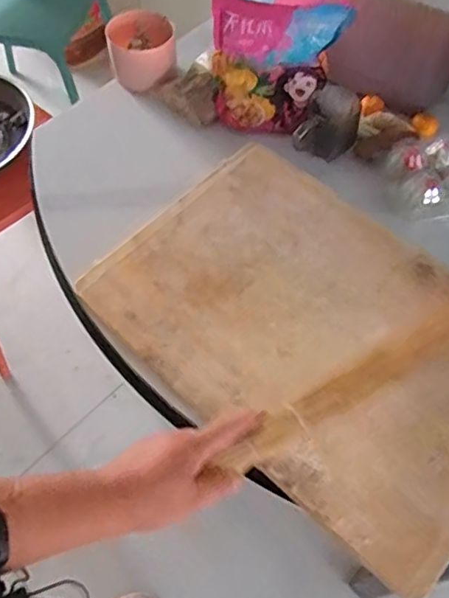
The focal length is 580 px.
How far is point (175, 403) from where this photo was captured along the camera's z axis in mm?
619

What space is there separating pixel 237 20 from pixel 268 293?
328mm

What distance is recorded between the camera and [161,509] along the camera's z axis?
455 mm

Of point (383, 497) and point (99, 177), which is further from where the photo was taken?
point (99, 177)

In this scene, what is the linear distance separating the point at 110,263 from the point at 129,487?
0.327 meters

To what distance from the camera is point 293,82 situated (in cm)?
77.7

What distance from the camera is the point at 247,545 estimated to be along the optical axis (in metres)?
1.206

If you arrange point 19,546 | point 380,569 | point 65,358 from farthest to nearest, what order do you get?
point 65,358, point 380,569, point 19,546

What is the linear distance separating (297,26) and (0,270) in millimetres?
954

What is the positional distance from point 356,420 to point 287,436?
0.351 feet

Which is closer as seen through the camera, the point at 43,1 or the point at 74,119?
the point at 74,119

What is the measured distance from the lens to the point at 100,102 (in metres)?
0.860

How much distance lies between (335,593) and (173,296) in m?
0.806

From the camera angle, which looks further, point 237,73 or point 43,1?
point 43,1

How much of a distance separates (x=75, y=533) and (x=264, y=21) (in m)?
0.582

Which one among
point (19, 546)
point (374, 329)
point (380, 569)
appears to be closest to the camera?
point (19, 546)

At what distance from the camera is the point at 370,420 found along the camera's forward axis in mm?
604

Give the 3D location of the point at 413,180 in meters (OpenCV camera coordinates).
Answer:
(0.238, -0.150, 0.718)

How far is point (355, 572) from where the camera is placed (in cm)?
116.8

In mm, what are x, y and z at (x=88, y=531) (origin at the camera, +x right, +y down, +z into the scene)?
(-95, 163, 421)

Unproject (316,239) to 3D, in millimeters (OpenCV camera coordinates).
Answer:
(115, -75, 717)

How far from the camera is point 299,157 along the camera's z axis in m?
0.774

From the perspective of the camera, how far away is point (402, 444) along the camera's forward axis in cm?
59.4
